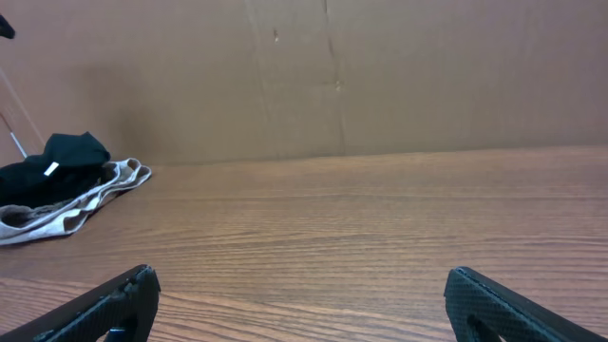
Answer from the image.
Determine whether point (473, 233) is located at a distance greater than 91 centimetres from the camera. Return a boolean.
false
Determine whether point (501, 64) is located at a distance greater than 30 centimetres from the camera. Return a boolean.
true
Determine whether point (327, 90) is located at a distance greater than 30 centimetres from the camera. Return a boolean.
true
